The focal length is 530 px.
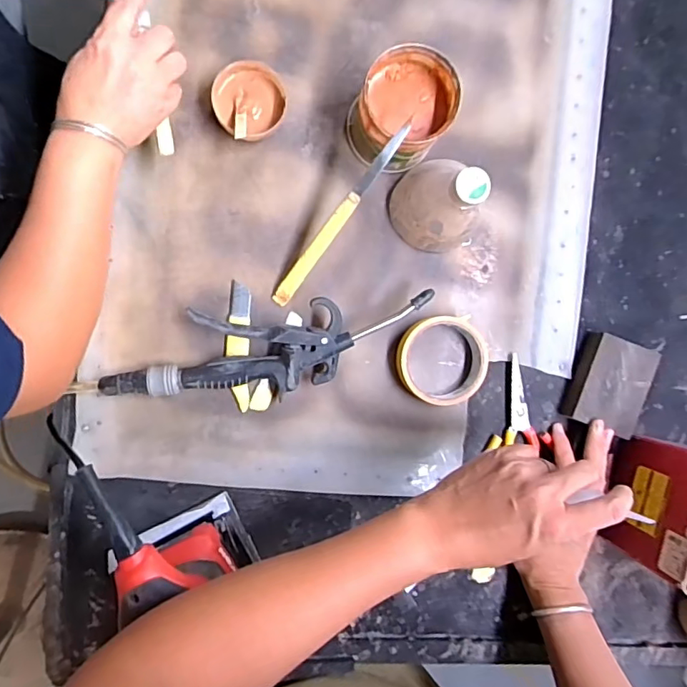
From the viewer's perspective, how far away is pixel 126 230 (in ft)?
1.67

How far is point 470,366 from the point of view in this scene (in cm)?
55.8

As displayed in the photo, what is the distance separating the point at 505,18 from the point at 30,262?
514mm

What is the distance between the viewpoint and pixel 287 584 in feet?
1.20

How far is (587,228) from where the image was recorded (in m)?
0.57

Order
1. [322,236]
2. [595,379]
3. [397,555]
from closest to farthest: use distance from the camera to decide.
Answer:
[397,555]
[322,236]
[595,379]

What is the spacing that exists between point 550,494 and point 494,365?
0.21 meters

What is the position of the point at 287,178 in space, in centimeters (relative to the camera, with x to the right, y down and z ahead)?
(-5.6, -16.5, 52.9)

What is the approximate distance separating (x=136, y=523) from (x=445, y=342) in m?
0.36

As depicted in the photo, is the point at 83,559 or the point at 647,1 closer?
the point at 83,559

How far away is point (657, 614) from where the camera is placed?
60.2 centimetres

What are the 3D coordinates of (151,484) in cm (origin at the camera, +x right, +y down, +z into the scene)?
(-19.0, 13.9, 52.1)

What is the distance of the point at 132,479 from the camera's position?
0.52 metres

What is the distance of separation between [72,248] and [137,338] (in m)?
0.11

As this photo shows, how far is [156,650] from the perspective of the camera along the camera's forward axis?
33.5 cm

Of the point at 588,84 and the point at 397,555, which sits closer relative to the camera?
the point at 397,555

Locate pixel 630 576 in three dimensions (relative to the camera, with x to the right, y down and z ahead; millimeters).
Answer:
(322, 262, 593)

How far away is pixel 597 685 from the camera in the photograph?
1.588ft

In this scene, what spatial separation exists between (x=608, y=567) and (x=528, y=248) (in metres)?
0.37

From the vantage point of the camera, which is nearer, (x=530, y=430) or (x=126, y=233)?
(x=126, y=233)

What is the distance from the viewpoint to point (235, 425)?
532 millimetres

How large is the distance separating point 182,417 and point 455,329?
29.1 cm

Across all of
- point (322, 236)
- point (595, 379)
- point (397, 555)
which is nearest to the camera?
point (397, 555)
